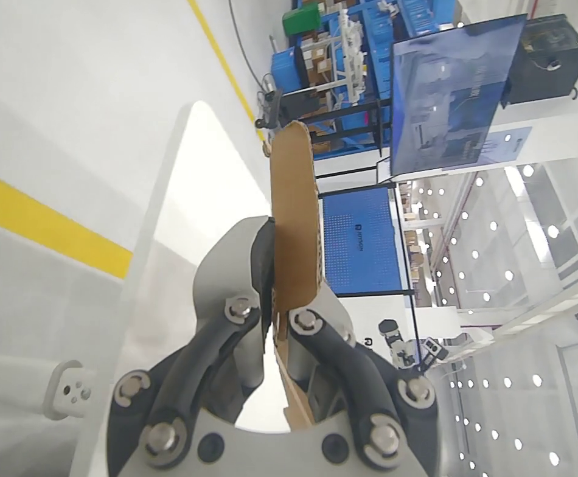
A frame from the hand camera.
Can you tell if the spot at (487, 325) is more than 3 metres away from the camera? Yes.
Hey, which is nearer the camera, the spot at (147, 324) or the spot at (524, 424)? spot at (147, 324)
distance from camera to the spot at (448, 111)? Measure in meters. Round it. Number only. 2.3
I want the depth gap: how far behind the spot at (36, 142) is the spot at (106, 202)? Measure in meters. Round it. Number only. 0.2
